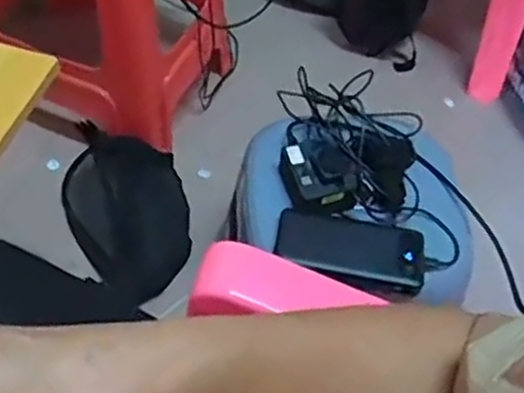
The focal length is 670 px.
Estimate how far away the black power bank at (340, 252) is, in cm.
73.0
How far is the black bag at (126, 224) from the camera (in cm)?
111.2
